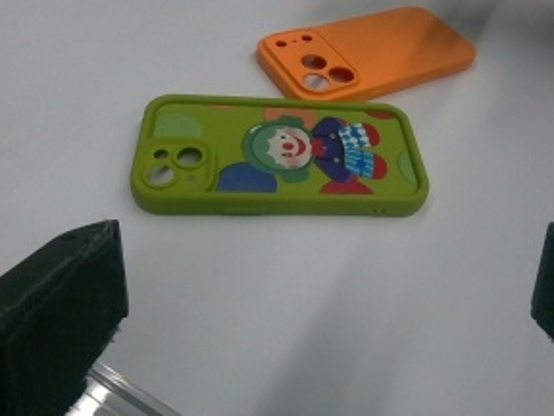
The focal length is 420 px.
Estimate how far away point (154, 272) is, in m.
0.181
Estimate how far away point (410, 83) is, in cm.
27.6
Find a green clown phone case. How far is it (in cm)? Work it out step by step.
Position in the image: (239, 155)
Edge pixels: (135, 153), (420, 156)
Size in pixels = √((420 - 135)² + (156 - 153)²) = 285 px
Actual size ≈ 14.5 cm
Distance from the camera = focal length × actual size / size in pixels = 420 × 14.5 / 285 = 21.4 cm
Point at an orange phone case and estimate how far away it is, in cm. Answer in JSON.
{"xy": [358, 58], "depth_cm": 27.2}
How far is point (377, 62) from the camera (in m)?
0.273
